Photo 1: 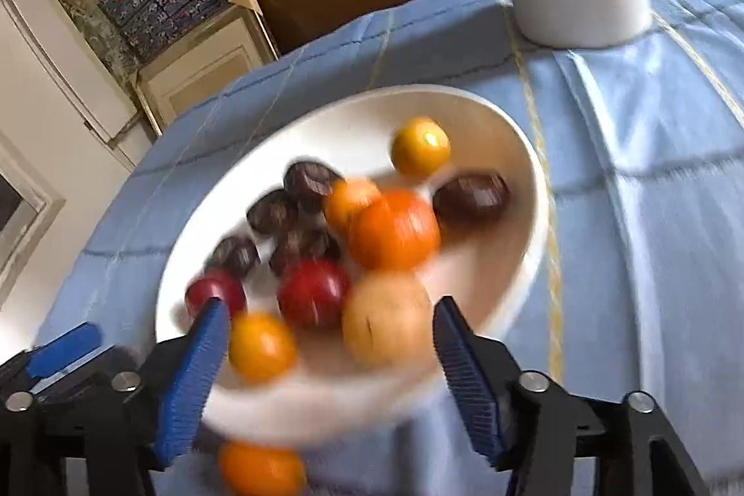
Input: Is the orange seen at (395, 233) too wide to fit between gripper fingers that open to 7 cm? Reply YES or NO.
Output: NO
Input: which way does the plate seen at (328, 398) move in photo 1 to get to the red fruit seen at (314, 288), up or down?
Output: Up
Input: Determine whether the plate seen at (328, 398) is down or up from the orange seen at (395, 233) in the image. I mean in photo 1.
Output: Down
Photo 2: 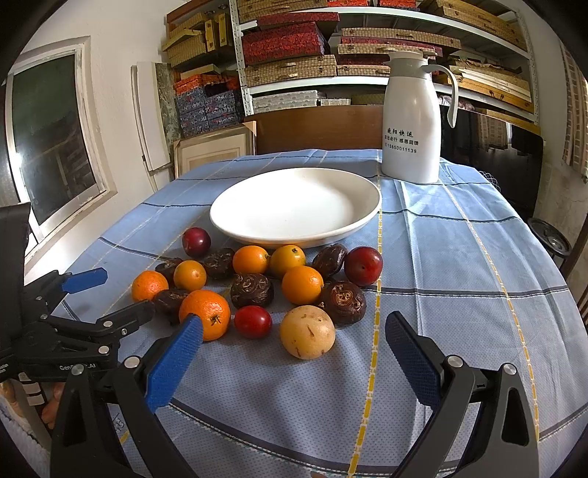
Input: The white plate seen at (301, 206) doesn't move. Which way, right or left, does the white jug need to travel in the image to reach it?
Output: Left
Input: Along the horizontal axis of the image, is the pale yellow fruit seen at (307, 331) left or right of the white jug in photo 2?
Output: Left
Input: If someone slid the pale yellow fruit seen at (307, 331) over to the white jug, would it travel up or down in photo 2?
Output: Up
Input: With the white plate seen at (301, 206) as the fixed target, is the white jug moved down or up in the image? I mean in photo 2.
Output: Down
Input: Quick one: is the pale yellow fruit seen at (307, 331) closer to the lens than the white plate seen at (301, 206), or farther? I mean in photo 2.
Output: Closer
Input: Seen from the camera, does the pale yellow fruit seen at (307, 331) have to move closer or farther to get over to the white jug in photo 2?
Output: Farther
